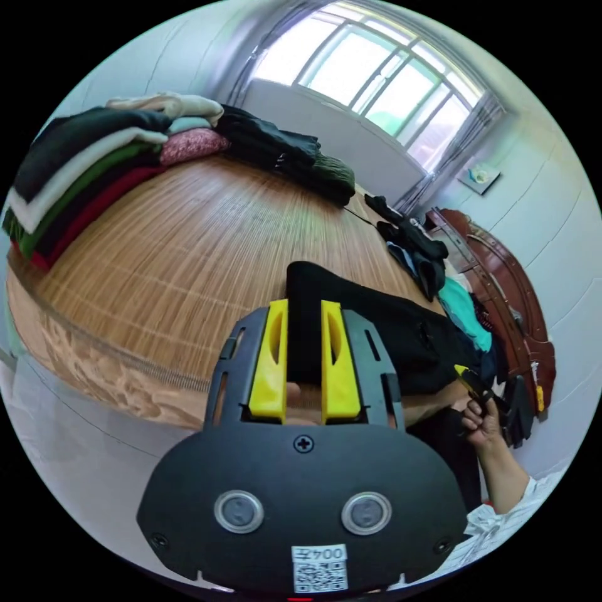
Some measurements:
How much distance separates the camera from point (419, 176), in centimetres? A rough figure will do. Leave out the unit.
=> 166
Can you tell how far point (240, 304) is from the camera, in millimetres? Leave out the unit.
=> 236
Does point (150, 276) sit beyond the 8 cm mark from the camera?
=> yes
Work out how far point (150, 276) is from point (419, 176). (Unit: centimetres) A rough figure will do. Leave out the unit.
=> 285
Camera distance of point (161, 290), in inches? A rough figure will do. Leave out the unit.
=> 7
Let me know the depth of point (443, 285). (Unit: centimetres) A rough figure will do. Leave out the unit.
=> 75
